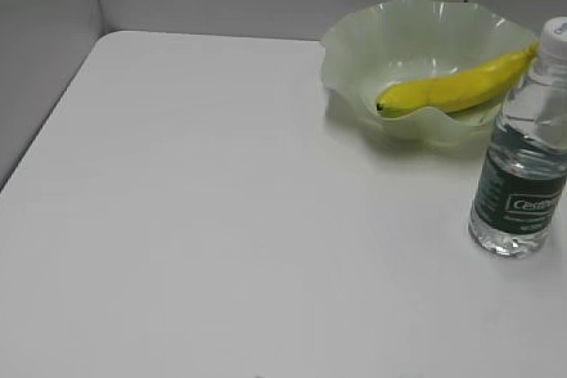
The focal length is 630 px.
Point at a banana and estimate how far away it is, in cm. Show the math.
Position in the image: (462, 90)
Edges: (456, 74), (466, 107)
Apparent size = √((466 − 456)² + (107 − 74)²) = 34 px
Actual size ≈ 3.2 cm
Distance = focal length × actual size / apparent size = 630 × 3.2 / 34 = 59.3 cm
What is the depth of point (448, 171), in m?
0.56
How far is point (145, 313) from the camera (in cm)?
44.7
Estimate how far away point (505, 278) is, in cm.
47.3
